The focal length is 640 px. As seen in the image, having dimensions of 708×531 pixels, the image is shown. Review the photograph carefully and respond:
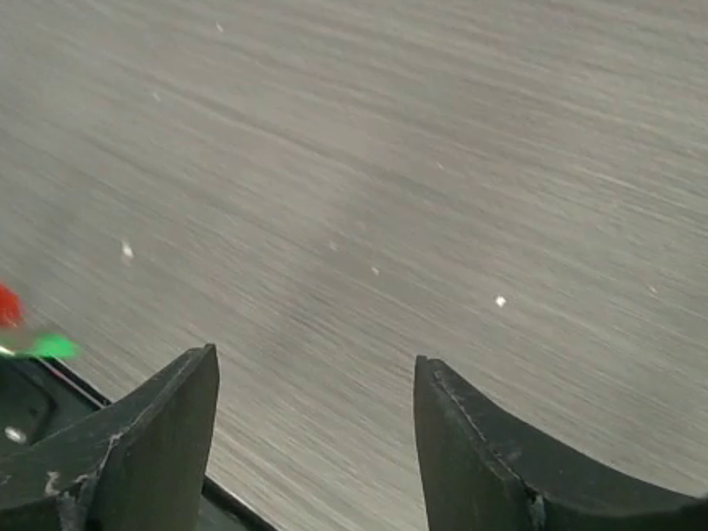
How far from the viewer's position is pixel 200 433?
13.3cm

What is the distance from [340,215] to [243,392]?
13.4cm

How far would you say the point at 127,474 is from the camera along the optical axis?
3.25 inches

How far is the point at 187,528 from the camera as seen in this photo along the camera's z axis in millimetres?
121

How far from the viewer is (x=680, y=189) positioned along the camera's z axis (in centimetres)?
36.5

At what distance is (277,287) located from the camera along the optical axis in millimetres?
431

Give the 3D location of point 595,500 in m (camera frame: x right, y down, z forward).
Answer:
(0.026, 0.025, 0.068)

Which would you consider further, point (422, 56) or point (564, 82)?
point (422, 56)

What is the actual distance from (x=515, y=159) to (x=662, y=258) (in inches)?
3.99

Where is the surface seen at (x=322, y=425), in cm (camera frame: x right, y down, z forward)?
(-2.0, 10.0, 39.7)

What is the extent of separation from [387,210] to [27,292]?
0.992ft

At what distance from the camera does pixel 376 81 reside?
44.4cm

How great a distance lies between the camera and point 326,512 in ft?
1.257

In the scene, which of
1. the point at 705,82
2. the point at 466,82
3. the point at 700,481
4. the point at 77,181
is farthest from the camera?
the point at 77,181

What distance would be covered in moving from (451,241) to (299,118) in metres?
0.145

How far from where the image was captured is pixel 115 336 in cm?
46.4

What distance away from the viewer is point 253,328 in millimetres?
429

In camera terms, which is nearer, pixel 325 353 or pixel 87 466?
pixel 87 466

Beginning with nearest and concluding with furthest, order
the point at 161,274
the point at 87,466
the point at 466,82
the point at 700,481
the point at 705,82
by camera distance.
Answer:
the point at 87,466 → the point at 700,481 → the point at 705,82 → the point at 466,82 → the point at 161,274

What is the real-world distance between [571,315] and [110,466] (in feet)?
1.066

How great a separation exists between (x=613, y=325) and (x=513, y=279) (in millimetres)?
60

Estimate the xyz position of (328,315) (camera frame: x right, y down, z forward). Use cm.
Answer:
(-1.7, 3.2, 41.4)

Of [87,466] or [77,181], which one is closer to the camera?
[87,466]
